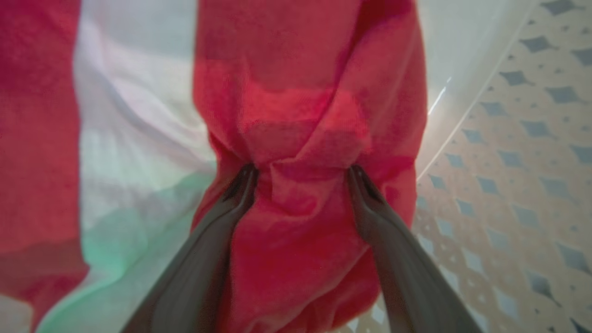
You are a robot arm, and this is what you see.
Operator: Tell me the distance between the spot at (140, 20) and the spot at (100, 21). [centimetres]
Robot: 1.4 centimetres.
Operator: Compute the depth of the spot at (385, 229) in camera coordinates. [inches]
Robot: 2.8 inches.
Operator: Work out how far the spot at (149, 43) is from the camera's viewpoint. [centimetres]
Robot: 8.5 centimetres.
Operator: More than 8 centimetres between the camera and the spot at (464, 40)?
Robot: Yes.
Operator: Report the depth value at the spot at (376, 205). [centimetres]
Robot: 8.0 centimetres.
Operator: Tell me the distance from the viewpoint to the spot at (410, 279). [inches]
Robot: 2.3 inches.
